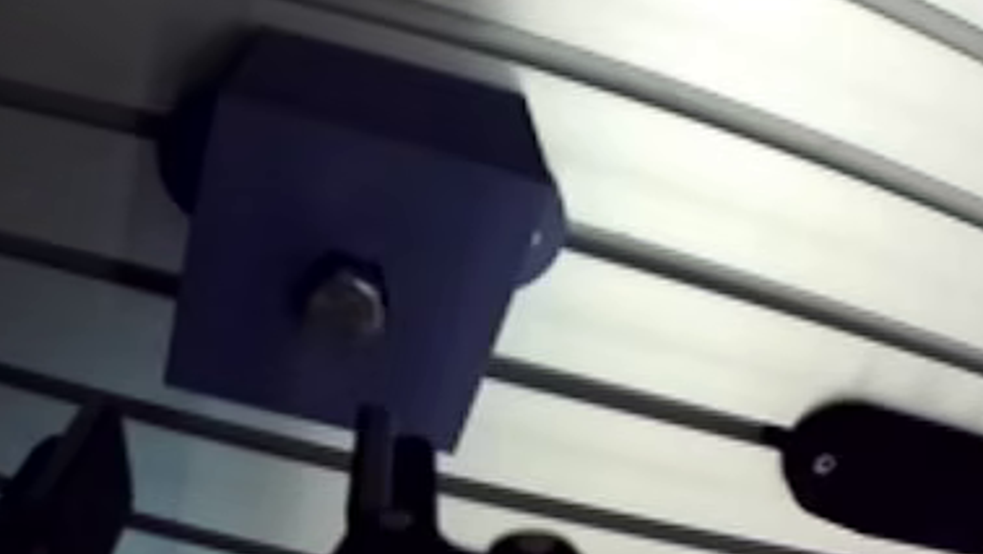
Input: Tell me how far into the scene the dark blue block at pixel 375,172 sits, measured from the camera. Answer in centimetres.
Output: Roughly 21.2 cm
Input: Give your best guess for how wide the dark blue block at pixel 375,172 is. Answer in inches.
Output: Roughly 2.9 in
